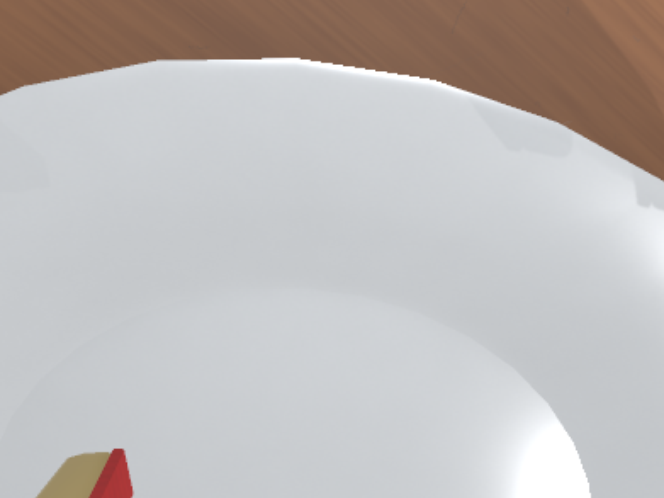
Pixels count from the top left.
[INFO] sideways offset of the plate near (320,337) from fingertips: left 0.8 inches
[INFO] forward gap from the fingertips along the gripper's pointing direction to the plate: 1.7 inches
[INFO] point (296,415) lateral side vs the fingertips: left
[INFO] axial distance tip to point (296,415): 1.7 inches
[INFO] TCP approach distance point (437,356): 1.7 inches
